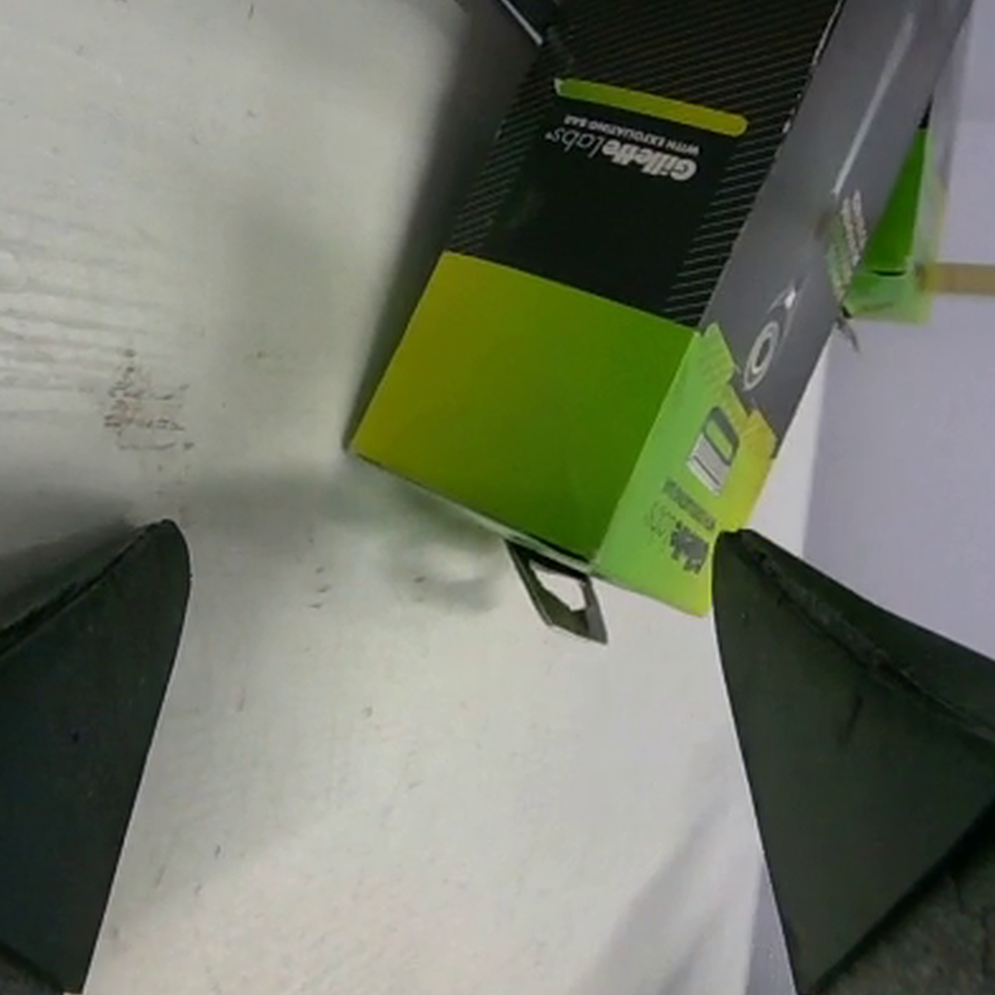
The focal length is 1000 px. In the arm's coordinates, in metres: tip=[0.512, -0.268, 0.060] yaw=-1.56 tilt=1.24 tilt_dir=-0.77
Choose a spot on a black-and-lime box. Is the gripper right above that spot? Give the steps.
Black-and-lime box: at (608, 353)
Going straight down, the gripper lands at: (241, 513)
Gap right in the image ≈ 0.039 m
Gap up in the image ≈ 0.027 m
Image right, in the arm's axes = (cos(yaw), sin(yaw)) = (cos(-1.56), sin(-1.56)) = (0.011, -1.000)
Image up, in the arm's axes = (-sin(yaw), cos(yaw)) = (1.000, 0.011)
Move = gap right × image right + gap up × image up = 0.039 × (0.011, -1.000) + 0.027 × (1.000, 0.011) = (0.027, -0.039) m
Target = tip + move = (0.512, -0.268) + (0.027, -0.039) = (0.539, -0.307) m
Length of the move = √(0.027² + (-0.039)²) = 0.047 m
Lined up (within 0.02 m)? 0.047 ≥ 0.02, so no
